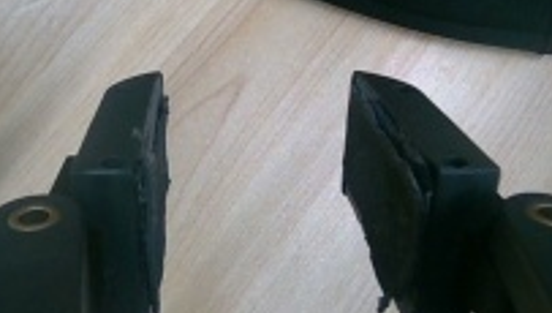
estimated depth of the spot at pixel x=55, y=115: 17.2 cm.
depth of the spot at pixel x=240, y=287: 18.3 cm.
the spot at pixel x=183, y=20 ↔ the spot at pixel x=240, y=287 distance: 8.5 cm.
the spot at pixel x=409, y=289 → the spot at pixel x=441, y=276 length: 0.5 cm.
estimated depth of the spot at pixel x=441, y=276: 8.4 cm.
the spot at pixel x=409, y=289 camera depth: 8.6 cm.
